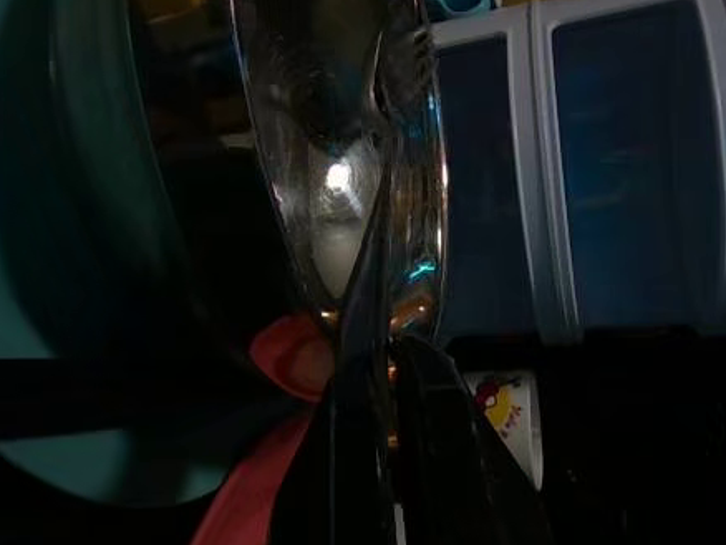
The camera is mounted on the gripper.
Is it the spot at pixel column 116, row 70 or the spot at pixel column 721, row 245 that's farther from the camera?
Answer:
The spot at pixel column 721, row 245 is farther.
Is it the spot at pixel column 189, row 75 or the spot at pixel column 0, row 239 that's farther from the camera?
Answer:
The spot at pixel column 0, row 239 is farther.
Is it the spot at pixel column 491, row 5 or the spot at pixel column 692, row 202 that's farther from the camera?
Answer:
The spot at pixel column 491, row 5 is farther.
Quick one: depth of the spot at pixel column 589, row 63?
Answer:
I'd say 42.5 centimetres.
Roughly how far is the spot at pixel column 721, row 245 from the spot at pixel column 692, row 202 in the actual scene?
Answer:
About 3.3 centimetres.
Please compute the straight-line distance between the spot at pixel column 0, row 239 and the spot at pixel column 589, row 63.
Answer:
Straight line: 37.7 centimetres.
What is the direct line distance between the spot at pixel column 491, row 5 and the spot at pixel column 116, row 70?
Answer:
It comes to 44.9 centimetres.
